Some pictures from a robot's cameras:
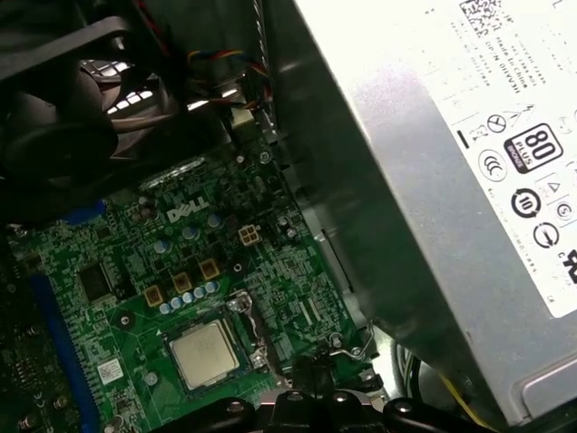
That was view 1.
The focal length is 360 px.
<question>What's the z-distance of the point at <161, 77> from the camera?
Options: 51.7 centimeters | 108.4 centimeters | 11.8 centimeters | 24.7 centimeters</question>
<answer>11.8 centimeters</answer>
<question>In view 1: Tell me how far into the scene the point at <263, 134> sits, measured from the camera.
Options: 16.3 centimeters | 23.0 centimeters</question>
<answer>23.0 centimeters</answer>
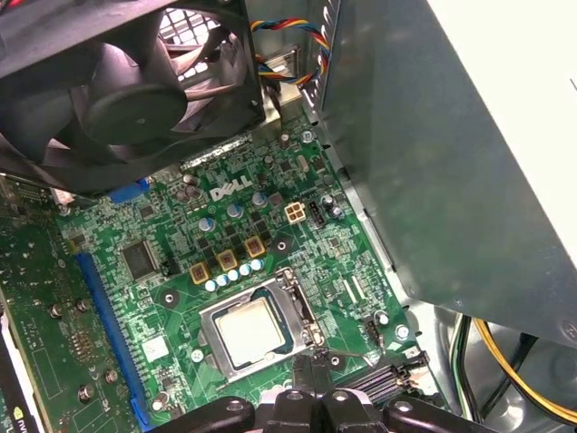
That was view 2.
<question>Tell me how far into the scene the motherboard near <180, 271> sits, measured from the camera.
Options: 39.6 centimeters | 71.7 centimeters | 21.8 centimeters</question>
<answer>21.8 centimeters</answer>
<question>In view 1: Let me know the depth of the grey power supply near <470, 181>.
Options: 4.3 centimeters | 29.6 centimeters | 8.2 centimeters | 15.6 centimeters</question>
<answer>8.2 centimeters</answer>
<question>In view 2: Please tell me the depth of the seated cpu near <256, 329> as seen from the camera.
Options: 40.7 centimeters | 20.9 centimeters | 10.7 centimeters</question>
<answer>20.9 centimeters</answer>
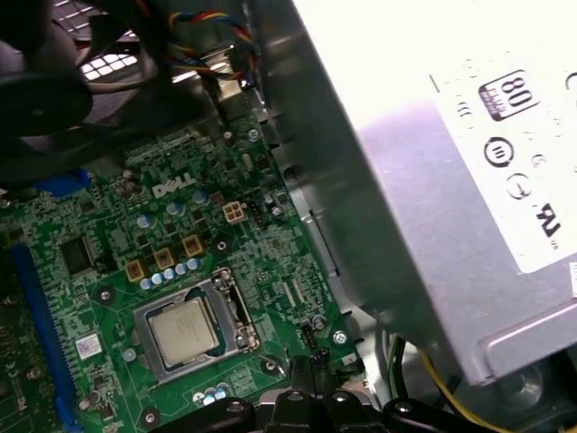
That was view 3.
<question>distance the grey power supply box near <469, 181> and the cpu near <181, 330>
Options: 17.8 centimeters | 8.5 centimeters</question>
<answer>17.8 centimeters</answer>
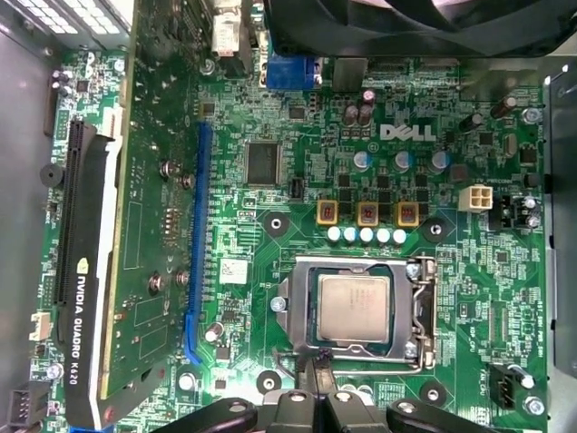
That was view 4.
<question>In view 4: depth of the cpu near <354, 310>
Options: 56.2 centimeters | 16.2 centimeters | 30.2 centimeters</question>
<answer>16.2 centimeters</answer>
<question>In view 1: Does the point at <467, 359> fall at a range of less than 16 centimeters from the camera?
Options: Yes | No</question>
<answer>Yes</answer>
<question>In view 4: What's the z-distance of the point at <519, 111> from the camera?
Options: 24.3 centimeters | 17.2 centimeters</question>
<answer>17.2 centimeters</answer>
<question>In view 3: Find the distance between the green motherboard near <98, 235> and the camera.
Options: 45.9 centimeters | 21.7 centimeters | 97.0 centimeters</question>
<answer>21.7 centimeters</answer>
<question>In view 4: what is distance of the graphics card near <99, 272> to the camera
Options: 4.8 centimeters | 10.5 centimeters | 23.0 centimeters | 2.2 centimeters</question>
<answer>10.5 centimeters</answer>
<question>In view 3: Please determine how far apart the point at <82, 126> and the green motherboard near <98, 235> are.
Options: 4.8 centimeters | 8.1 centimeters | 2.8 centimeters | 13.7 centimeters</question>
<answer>8.1 centimeters</answer>
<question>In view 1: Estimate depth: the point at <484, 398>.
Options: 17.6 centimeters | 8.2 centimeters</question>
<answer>8.2 centimeters</answer>
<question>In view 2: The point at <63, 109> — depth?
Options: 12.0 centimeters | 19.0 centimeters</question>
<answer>12.0 centimeters</answer>
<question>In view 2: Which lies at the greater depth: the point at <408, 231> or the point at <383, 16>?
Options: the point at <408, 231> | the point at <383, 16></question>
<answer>the point at <408, 231></answer>
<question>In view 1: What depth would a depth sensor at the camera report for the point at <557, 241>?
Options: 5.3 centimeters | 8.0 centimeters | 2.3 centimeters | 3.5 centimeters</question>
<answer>8.0 centimeters</answer>
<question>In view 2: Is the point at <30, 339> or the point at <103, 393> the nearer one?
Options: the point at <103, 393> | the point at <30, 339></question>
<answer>the point at <30, 339></answer>
